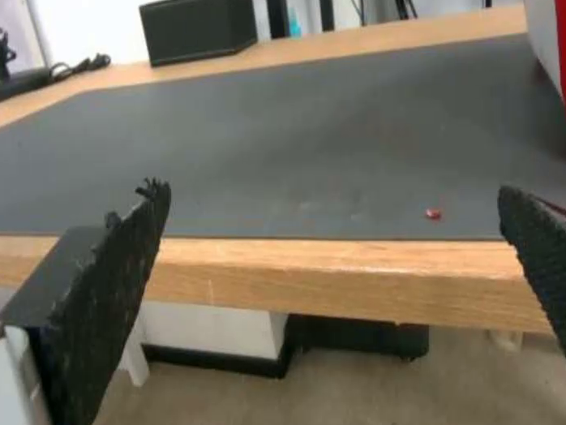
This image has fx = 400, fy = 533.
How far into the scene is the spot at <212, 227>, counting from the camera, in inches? 11.2 inches
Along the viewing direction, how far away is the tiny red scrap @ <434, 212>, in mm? 245 millimetres
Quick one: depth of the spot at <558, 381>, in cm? 101.7 centimetres
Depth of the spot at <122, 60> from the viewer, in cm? 104.5 centimetres
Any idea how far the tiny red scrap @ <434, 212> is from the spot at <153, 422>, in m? 1.190 metres
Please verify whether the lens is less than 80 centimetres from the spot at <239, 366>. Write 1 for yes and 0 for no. 0
